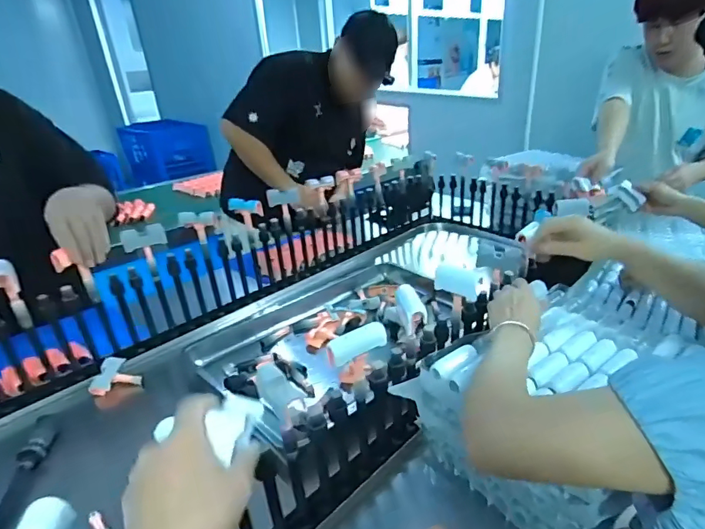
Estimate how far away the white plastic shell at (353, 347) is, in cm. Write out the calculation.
Endpoints: (329, 358), (386, 329)
Real size ≈ 7.9 cm
Size in the image = √((386 - 329)² + (358 - 329)²) = 64 px
Focal length ≈ 460 px
Depth = focal length × real size / size in the image = 460 × 7.9 / 64 = 56.8 cm
